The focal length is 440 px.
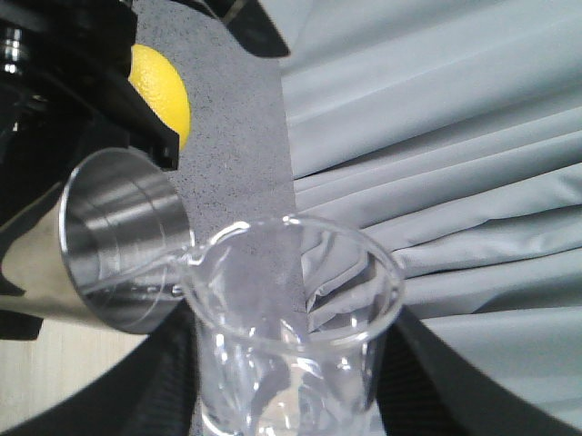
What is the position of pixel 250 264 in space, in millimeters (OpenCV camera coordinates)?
(-12, 15, 122)

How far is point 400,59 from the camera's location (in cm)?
69.5

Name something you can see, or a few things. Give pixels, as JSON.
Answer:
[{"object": "beaker", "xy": [291, 337]}]

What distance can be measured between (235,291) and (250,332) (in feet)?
0.041

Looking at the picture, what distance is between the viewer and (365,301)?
0.129 m

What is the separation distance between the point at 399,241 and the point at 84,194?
1.642ft

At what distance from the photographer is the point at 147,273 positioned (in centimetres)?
12.7

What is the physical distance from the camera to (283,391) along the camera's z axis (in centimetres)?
9.3

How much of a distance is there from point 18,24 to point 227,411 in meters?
0.113

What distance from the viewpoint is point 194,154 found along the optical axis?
452 millimetres

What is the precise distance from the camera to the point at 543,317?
50.1cm

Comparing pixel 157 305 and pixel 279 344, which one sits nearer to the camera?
pixel 279 344

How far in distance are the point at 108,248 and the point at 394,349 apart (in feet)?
0.263

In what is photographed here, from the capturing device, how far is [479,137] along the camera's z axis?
57.5cm

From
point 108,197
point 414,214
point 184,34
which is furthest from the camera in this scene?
point 414,214

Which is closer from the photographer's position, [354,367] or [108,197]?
[354,367]

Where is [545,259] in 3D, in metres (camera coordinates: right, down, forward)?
(0.282, 0.057, 0.504)

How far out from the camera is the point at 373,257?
0.130 meters
